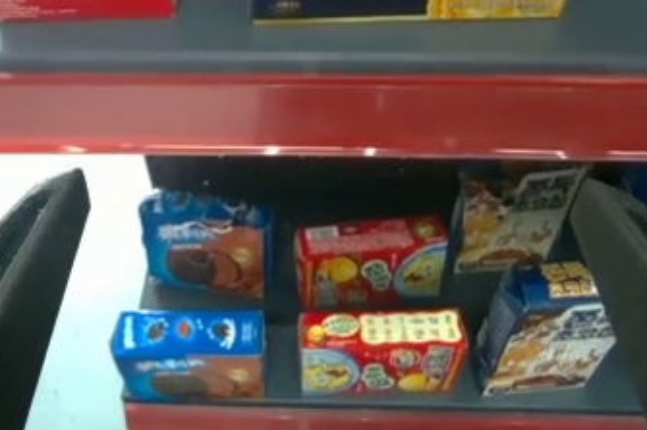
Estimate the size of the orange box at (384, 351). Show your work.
Physical span ~ 14.6 cm
Opposite edges: (302, 354), (466, 349)
Span in the image = sqrt((466 - 302)**2 + (354 - 349)**2) = 164 px
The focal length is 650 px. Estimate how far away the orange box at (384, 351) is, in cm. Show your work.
Distance = focal length * physical span / span in the image = 650 * 14.6 / 164 = 57.9 cm
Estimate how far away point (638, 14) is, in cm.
33.6
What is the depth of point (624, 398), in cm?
60.4
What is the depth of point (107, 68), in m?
0.318
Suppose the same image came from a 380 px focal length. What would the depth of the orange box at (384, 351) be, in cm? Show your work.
Distance = focal length * physical span / span in the image = 380 * 14.6 / 164 = 33.8 cm
